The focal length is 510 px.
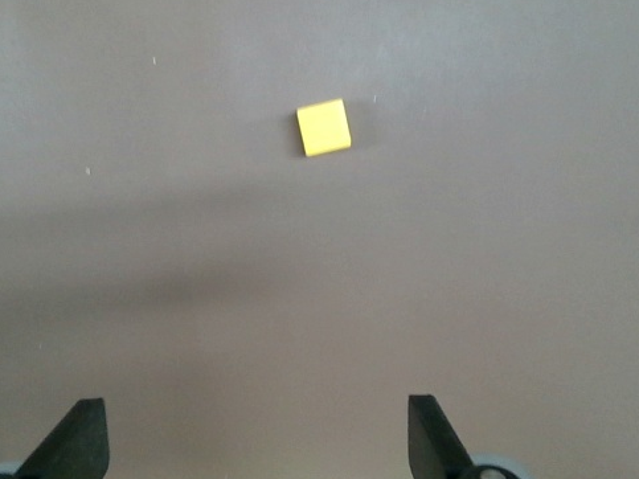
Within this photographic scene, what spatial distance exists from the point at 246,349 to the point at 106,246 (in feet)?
0.710

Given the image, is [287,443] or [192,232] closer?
[192,232]

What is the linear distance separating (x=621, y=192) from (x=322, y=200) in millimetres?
351

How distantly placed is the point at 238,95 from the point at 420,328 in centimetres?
35.8

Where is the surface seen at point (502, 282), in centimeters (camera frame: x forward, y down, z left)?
(63.8, 5.2, -22.2)

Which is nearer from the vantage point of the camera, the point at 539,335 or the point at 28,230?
the point at 28,230

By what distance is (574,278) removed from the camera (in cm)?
63.9

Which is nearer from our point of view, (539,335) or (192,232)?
(192,232)

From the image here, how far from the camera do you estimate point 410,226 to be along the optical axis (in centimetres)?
61.7

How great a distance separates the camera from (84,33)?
55.1cm

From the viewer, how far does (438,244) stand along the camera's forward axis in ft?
2.046

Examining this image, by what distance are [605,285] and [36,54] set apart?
0.726 m

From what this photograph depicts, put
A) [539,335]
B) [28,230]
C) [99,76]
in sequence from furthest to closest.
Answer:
[539,335] > [28,230] > [99,76]

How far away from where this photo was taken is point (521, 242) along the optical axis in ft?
2.053

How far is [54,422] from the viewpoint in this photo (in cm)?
67.0

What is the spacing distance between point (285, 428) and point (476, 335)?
27.5 cm

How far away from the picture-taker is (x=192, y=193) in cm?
60.0

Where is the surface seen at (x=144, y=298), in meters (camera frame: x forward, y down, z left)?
(0.631, 0.073, 0.218)

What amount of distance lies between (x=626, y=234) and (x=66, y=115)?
26.61 inches

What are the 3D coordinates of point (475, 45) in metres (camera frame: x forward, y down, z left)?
(0.567, -0.215, -0.173)

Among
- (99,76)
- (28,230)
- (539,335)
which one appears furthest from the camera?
(539,335)

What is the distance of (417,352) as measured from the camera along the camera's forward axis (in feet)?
2.159

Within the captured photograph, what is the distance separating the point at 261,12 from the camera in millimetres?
551
